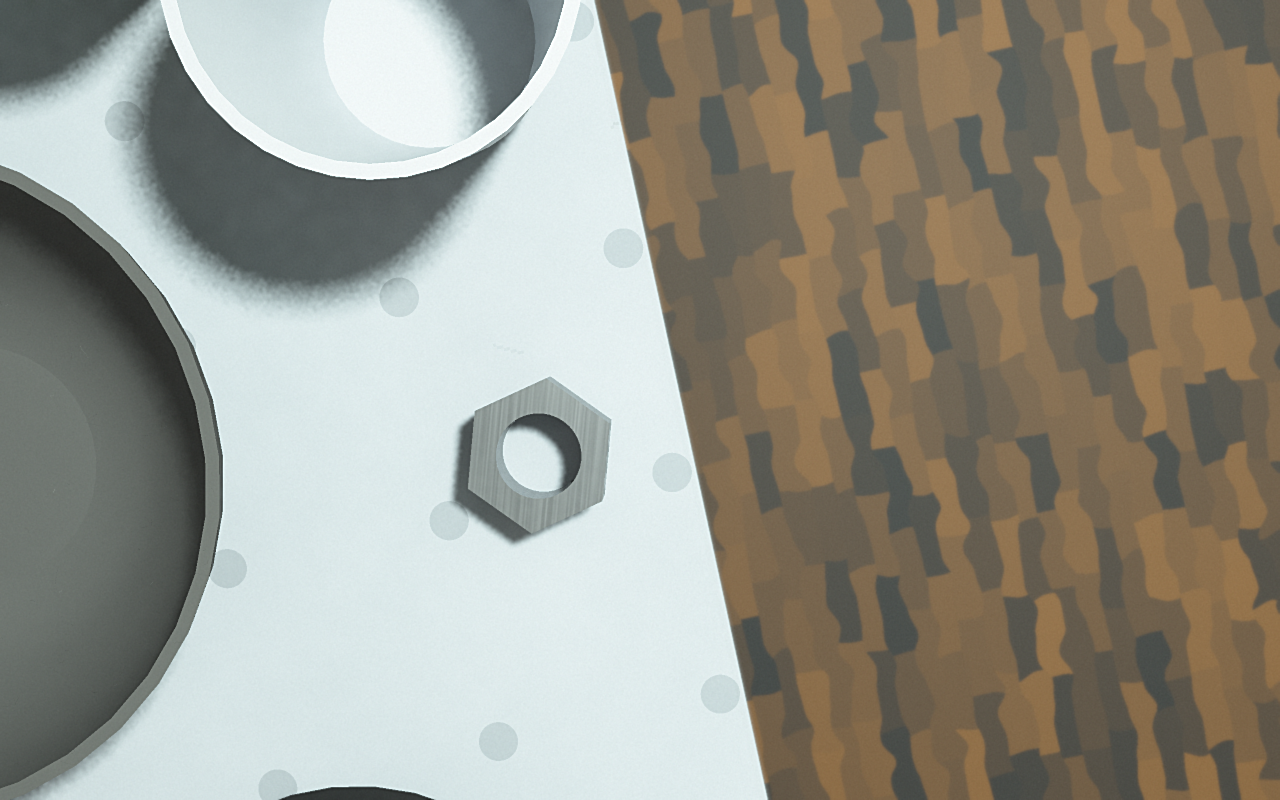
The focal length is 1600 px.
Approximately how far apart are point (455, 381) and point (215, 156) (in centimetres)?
8.1

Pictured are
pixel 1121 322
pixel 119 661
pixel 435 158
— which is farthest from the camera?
pixel 1121 322

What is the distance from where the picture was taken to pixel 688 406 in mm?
1164

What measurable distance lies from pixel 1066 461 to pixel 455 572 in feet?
2.776

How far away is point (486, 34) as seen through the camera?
1.266 ft

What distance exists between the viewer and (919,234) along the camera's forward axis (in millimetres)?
1157

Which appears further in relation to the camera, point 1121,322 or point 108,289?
point 1121,322

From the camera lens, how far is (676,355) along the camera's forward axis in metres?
1.163

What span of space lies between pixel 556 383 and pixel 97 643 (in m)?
0.125

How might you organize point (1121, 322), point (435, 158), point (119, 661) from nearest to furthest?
point (435, 158) < point (119, 661) < point (1121, 322)

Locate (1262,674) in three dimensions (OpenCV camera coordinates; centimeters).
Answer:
(45.6, 20.1, 116.8)

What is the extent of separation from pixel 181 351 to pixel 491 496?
8.0cm

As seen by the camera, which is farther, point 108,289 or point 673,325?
point 673,325

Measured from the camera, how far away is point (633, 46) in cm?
115.3

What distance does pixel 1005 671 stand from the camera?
1170mm

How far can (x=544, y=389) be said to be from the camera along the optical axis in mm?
376

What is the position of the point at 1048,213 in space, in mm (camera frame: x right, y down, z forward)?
(296, -135, 1155)

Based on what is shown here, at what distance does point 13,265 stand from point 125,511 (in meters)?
0.064

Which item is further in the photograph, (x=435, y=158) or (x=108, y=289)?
(x=108, y=289)

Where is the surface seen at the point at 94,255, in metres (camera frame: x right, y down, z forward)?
(-0.123, -0.033, 0.361)

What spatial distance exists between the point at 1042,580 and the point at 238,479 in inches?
34.39

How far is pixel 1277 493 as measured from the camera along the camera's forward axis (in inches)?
45.76

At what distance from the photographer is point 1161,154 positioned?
45.38 inches
